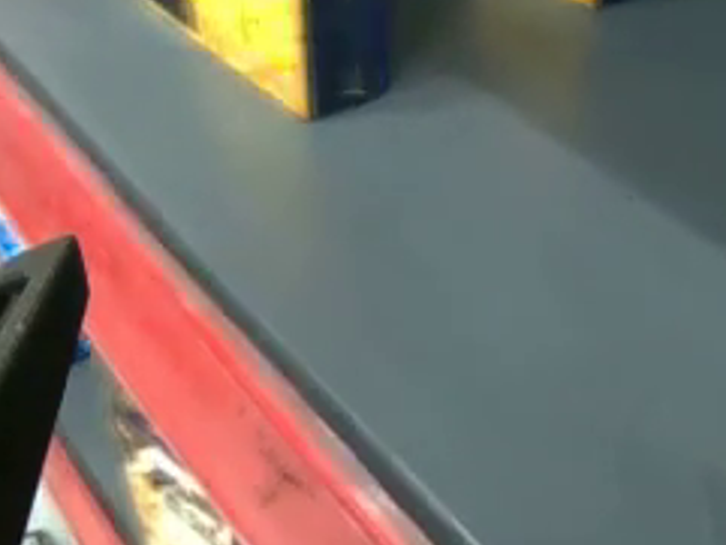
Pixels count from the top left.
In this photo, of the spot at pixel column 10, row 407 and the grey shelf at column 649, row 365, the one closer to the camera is the spot at pixel column 10, row 407.
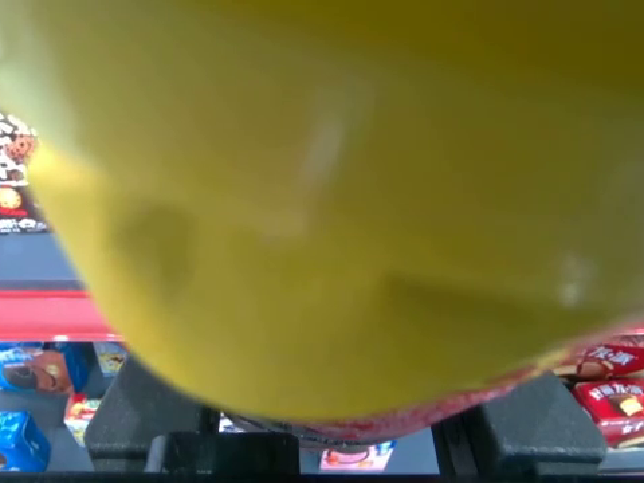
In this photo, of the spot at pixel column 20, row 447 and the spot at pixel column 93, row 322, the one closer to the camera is the spot at pixel column 93, row 322.
